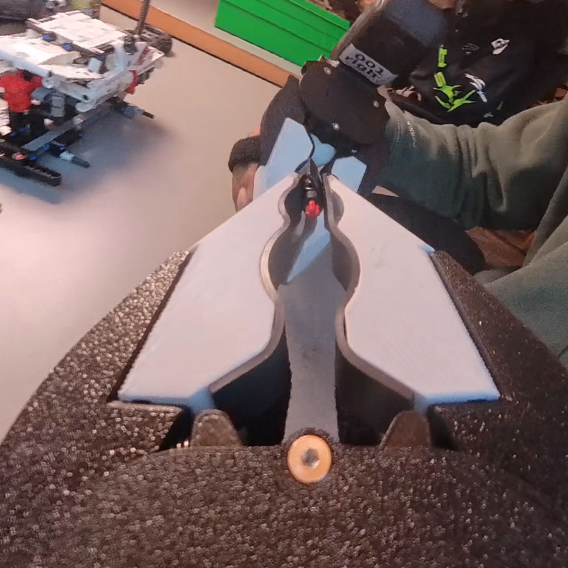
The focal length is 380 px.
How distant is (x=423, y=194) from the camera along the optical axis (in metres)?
0.417

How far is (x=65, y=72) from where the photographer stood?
10.40 inches

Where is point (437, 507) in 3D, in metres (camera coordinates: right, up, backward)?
(0.020, -0.027, -0.052)

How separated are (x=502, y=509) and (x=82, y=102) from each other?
14.26 inches

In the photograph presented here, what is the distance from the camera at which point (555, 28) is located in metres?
0.840

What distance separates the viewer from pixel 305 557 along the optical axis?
5.0 cm

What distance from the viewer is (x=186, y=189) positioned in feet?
1.131

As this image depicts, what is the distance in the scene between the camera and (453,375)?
0.069m

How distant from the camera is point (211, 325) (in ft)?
0.266

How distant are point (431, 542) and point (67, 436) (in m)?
0.054

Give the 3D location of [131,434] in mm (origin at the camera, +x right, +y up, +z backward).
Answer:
(-23, -21, -66)

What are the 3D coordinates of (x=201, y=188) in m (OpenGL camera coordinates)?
(-0.076, 0.098, -0.356)

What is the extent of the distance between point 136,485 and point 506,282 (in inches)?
13.93

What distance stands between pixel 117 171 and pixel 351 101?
207 millimetres

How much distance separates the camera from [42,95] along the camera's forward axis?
27.1 centimetres

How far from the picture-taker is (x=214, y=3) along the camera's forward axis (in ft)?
2.722
